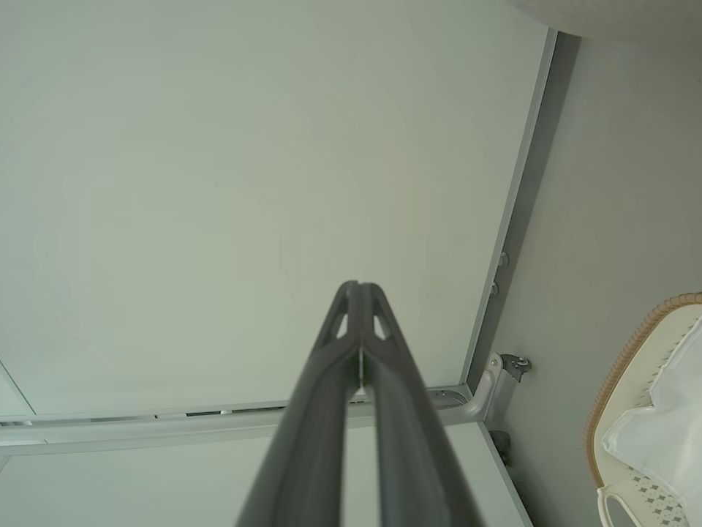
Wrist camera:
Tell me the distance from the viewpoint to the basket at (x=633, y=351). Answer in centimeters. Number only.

38.7

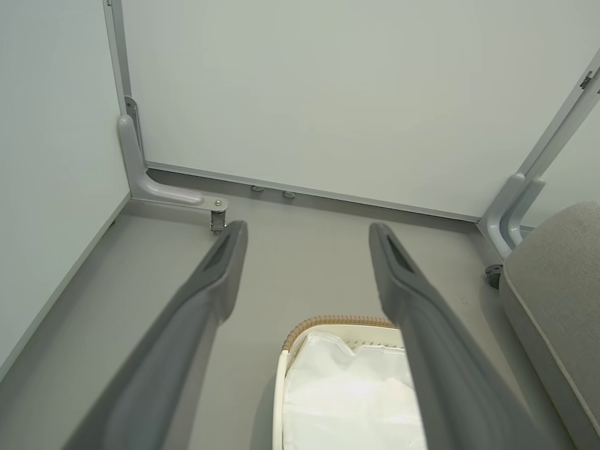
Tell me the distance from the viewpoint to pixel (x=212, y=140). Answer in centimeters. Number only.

71.2

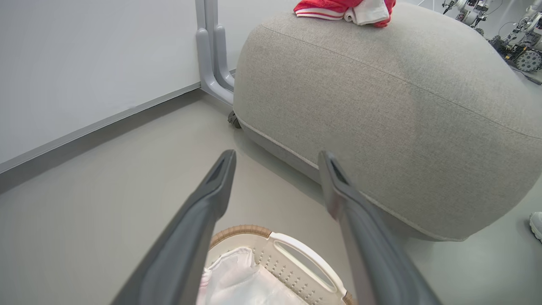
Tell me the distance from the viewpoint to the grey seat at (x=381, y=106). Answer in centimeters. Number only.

30.8

